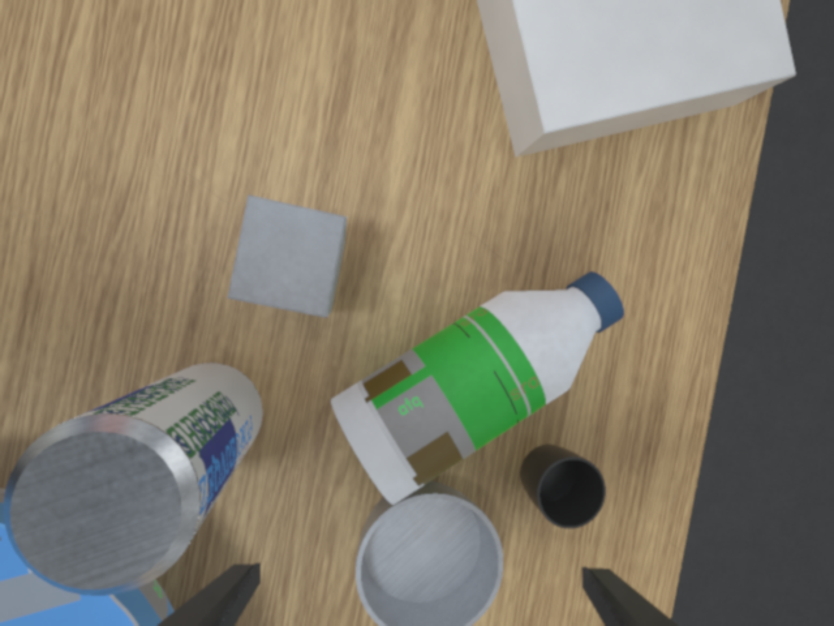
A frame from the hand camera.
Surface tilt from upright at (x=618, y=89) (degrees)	90 degrees
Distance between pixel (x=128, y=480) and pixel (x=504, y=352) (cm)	15.7 cm
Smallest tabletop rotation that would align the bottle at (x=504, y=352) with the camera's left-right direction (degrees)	31 degrees
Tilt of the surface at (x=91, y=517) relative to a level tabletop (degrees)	0 degrees
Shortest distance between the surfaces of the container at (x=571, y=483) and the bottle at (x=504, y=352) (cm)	2.9 cm
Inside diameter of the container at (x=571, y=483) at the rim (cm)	3.5 cm
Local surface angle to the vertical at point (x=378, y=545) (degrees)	90 degrees
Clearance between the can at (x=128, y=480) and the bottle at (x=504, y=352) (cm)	3.7 cm
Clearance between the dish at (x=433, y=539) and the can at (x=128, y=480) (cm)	7.1 cm
